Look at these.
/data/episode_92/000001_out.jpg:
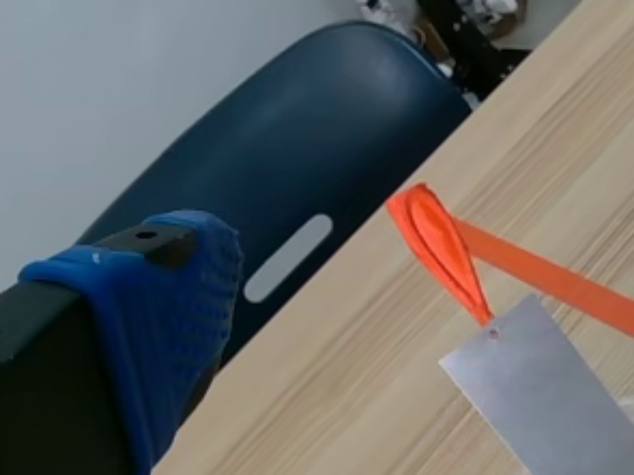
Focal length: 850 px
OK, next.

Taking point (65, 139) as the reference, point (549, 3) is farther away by 104.8 cm.
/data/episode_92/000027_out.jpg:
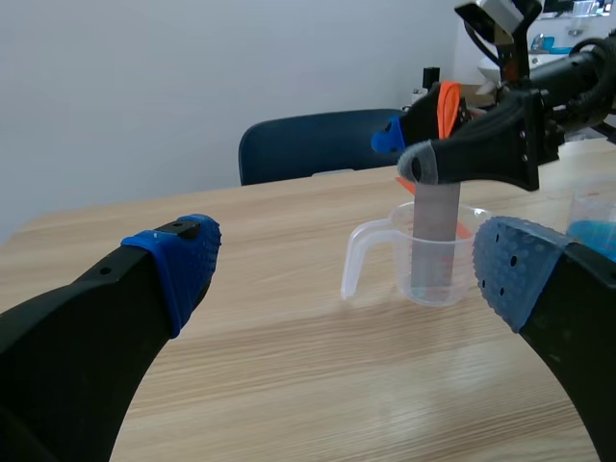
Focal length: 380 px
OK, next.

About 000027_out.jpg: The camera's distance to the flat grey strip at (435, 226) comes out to 38.3 cm.
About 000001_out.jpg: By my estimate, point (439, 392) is 49.9 cm from the camera.
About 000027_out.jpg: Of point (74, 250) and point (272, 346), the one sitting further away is point (74, 250).
